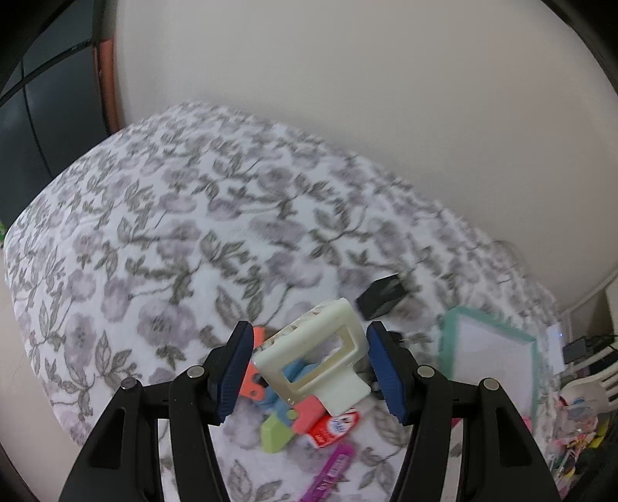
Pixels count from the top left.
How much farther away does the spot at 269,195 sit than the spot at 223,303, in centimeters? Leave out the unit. 10.5
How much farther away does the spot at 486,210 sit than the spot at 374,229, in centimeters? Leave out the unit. 6.0
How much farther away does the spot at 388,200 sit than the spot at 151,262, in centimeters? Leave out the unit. 14.4
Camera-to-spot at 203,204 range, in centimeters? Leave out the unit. 32.1
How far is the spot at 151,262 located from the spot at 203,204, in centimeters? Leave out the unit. 11.7
